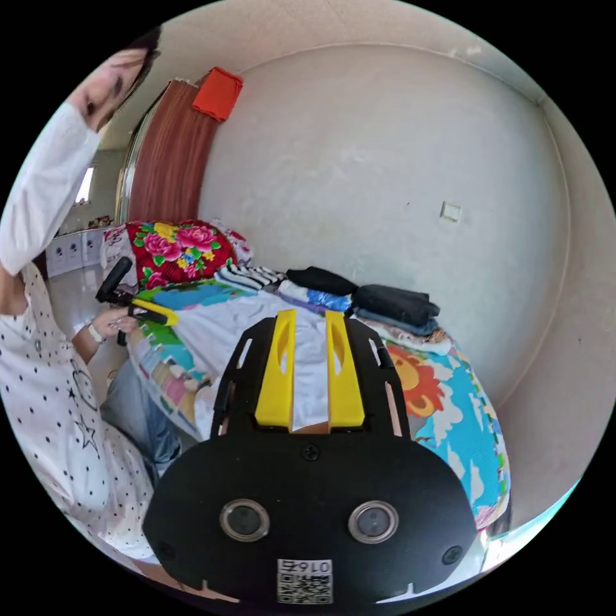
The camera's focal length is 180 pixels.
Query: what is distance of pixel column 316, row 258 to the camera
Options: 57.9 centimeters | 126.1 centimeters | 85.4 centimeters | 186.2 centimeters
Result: 126.1 centimeters
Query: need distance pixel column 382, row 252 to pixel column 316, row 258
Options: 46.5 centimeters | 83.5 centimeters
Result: 46.5 centimeters
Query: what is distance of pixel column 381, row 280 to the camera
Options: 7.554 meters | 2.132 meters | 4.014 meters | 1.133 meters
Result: 1.133 meters
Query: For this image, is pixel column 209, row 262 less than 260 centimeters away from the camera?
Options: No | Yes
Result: Yes
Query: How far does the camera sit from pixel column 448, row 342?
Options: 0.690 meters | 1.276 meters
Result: 0.690 meters
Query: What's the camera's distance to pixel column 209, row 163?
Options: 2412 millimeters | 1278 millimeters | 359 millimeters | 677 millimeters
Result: 1278 millimeters
